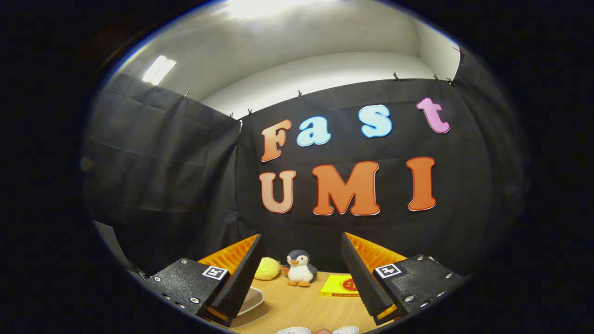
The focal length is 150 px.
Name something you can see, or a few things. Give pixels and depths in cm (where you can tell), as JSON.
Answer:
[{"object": "wooden table", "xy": [306, 303]}, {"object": "flat yellow packet", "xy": [341, 285]}, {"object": "small plush penguin", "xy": [300, 269], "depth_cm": 52.5}, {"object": "yellow soft toy", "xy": [268, 269], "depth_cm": 54.3}]

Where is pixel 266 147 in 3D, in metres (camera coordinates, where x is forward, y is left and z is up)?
(1.147, 0.275, 0.226)

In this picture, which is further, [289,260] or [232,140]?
[232,140]

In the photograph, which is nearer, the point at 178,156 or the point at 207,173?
the point at 178,156

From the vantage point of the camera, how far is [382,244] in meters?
0.599

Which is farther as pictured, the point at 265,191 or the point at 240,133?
the point at 240,133

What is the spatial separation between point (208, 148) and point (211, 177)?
0.916ft

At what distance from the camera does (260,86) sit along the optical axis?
168.6 centimetres

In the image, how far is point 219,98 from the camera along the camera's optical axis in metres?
2.077

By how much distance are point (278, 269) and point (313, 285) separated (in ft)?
0.644

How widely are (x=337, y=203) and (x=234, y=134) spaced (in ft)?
3.889

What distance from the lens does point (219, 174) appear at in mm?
1124

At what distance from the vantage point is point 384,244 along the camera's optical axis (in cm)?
59.5

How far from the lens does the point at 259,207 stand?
1.070m

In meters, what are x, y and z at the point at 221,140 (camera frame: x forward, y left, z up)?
(1.192, 0.719, 0.334)

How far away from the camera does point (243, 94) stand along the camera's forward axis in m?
1.799

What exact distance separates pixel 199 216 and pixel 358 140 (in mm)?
1223

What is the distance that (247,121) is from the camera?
1.382m
